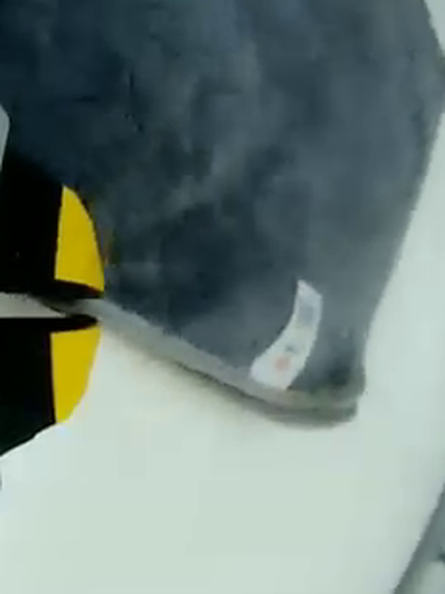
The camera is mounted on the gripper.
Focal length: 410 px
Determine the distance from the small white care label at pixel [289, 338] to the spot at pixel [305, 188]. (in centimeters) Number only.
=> 7.3
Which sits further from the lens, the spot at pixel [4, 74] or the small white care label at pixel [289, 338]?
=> small white care label at pixel [289, 338]
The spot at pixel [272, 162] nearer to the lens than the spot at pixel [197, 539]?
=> yes
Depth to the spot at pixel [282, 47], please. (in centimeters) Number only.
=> 15.7
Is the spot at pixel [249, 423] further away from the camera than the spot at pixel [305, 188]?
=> yes
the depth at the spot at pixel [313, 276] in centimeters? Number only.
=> 20.0
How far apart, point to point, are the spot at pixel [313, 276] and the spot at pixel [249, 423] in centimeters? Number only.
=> 8.6
